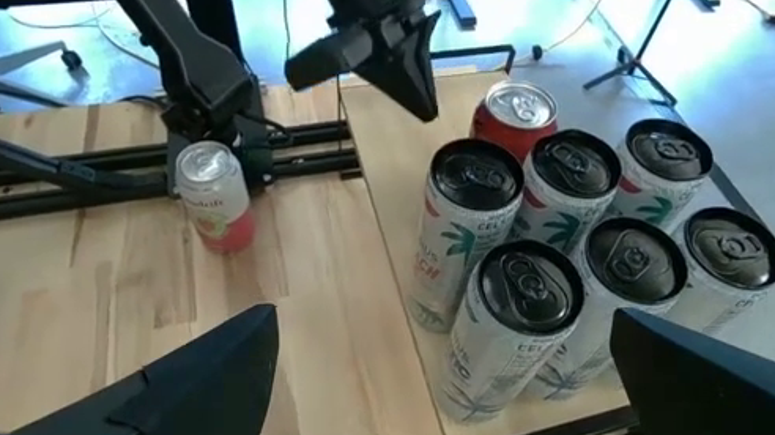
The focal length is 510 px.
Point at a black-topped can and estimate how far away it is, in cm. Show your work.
Pixel: (731, 246)
Edges: (722, 327), (733, 210)
Size in pixels = sqrt((733 - 722)^2 + (327 - 210)^2) = 118 px
True size ≈ 6.8 cm
Depth = focal length * true size / size in pixels = 510 * 6.8 / 118 = 29.4 cm
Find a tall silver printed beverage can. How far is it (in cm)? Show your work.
Pixel: (520, 308)
Edges: (461, 311), (547, 357)
Size in pixels = sqrt((547 - 461)^2 + (357 - 311)^2) = 98 px
True size ≈ 4.8 cm
Depth = focal length * true size / size in pixels = 510 * 4.8 / 98 = 25.0 cm
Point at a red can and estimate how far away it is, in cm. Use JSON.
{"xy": [517, 109], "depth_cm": 38.2}
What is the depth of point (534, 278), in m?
0.254
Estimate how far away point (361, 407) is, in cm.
50.7
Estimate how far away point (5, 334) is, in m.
0.515
